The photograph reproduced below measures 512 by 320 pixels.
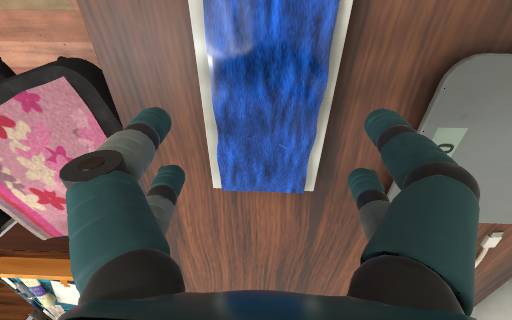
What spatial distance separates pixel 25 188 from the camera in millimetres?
637

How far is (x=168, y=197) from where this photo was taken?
0.385 ft

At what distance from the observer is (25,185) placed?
2.068 ft

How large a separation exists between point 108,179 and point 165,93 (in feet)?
0.492

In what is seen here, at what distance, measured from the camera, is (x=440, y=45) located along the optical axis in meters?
0.166

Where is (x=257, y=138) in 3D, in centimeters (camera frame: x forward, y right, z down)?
(18.1, 0.1, -1.7)

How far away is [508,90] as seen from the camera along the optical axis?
16.5cm

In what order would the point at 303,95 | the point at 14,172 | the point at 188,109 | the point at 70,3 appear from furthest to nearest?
the point at 70,3 > the point at 14,172 > the point at 188,109 > the point at 303,95

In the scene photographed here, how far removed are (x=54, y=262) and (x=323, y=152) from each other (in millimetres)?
755

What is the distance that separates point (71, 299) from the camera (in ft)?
2.144

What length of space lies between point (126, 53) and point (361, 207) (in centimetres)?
20.1

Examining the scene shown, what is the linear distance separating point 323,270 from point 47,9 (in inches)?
47.66

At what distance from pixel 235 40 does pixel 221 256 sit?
296 millimetres

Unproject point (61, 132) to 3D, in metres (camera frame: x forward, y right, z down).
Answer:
(0.526, -0.458, -0.065)

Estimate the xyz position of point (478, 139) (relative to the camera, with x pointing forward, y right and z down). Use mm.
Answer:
(189, 188, -17)

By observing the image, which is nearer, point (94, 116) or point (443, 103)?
point (443, 103)

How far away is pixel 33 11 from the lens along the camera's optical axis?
2.669 feet

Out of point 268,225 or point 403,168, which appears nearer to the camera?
point 403,168

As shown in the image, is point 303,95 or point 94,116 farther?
point 94,116

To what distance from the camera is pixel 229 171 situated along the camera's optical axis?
0.200 meters

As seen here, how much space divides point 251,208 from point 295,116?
0.144m

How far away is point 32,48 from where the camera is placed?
886 millimetres

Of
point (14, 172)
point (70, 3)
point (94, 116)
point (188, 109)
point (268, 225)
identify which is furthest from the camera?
point (70, 3)
